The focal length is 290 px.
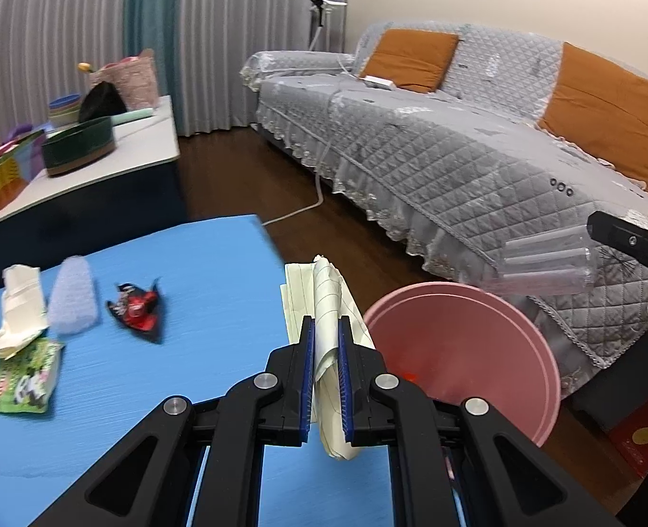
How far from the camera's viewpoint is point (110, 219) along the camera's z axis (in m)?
0.311

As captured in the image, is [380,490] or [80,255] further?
[80,255]

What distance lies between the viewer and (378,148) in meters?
0.742

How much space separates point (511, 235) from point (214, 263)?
0.505m

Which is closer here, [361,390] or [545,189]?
[361,390]

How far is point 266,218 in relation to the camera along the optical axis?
0.999 meters

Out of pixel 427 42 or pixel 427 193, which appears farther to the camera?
pixel 427 42

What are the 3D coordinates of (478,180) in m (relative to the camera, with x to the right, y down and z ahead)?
(0.306, -0.161, 0.505)

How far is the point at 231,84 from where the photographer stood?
5.778 ft

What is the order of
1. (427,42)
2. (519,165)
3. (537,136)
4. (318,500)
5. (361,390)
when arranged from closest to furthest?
(361,390) < (318,500) < (519,165) < (537,136) < (427,42)

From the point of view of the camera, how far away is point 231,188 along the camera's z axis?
1191 mm

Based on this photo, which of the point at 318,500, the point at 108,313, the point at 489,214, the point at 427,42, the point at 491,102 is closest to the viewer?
the point at 318,500

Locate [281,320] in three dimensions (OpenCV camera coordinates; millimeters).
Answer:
(-38, 51, 259)

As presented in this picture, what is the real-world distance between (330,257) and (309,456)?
2.264ft

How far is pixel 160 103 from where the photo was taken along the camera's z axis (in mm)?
818

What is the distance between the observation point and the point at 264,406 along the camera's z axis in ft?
0.233

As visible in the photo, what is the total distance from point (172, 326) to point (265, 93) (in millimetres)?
1485

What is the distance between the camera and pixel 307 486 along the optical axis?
14.9 centimetres

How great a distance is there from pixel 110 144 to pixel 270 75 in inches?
53.23

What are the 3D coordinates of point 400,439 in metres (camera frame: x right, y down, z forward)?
(0.017, 0.041, 0.057)

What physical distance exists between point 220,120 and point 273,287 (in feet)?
6.784

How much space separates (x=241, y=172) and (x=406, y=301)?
3.965 ft

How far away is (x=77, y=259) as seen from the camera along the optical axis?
24.4 cm
